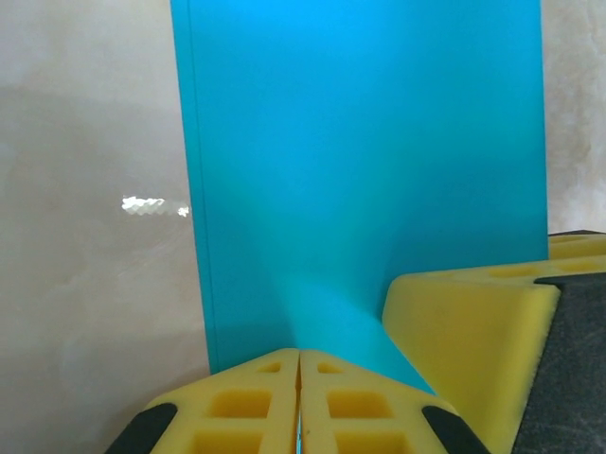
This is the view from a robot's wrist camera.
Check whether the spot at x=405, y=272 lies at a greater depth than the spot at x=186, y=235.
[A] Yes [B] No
A
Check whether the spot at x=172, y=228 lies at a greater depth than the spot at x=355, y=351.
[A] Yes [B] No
B
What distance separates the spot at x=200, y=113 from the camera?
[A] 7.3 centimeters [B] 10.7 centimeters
A
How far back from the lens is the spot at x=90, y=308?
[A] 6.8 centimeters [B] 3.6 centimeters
A
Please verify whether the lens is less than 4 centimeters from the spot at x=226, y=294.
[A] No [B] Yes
A
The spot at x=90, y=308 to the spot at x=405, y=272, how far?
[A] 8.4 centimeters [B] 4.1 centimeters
A
